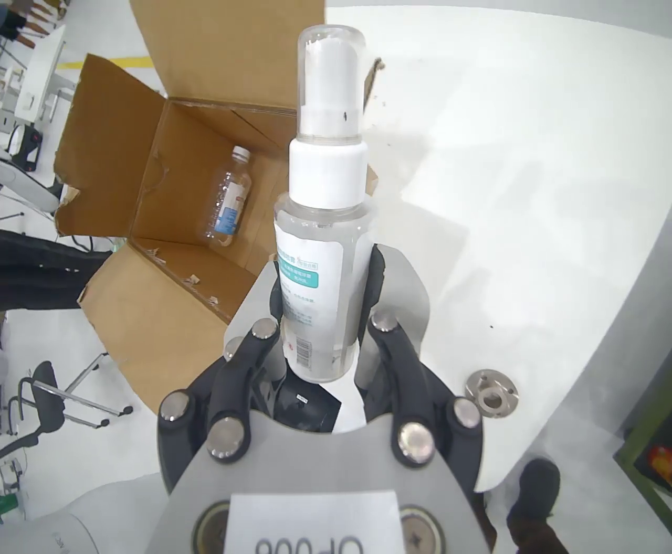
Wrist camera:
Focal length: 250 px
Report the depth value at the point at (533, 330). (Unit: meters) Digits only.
0.273

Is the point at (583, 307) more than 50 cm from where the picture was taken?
No.

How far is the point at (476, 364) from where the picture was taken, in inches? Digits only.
11.9

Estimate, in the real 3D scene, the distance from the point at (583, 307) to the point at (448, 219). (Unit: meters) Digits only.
0.175

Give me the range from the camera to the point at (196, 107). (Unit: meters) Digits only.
0.355

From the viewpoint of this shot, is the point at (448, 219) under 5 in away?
No.

